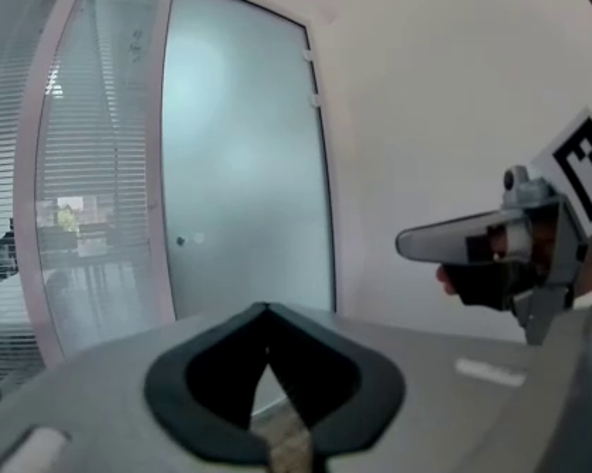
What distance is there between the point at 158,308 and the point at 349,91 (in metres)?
1.556

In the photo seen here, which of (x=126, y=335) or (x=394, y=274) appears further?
(x=394, y=274)

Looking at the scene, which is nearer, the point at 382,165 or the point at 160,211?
the point at 160,211

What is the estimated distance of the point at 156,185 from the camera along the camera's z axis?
58.6 centimetres

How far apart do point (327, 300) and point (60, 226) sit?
48.87 inches

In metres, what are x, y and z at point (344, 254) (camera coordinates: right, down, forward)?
(0.273, 0.106, 1.234)

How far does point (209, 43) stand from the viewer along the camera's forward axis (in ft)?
2.118

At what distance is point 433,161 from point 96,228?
1433mm

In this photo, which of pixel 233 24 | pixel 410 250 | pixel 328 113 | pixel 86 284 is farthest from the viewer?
pixel 328 113

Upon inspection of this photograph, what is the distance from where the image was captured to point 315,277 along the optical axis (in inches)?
44.92

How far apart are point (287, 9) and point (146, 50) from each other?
3.178 feet

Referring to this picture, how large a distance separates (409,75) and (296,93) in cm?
64.3

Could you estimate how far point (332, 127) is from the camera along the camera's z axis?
1127 millimetres

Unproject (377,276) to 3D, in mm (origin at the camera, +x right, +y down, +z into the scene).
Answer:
(497, 245, 1300)

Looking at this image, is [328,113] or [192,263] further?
[328,113]

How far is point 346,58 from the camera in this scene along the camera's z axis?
1.131 meters

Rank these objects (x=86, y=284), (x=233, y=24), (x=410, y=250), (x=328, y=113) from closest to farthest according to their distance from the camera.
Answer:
(x=410, y=250) < (x=86, y=284) < (x=233, y=24) < (x=328, y=113)

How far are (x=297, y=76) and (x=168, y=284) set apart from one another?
47.12 inches

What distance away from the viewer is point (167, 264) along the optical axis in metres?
0.639

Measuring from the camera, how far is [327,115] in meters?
1.097

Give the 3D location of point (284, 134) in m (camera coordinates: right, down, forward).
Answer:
(-0.043, -0.488, 0.948)

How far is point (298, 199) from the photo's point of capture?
3.368 feet

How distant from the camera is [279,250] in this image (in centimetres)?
96.9
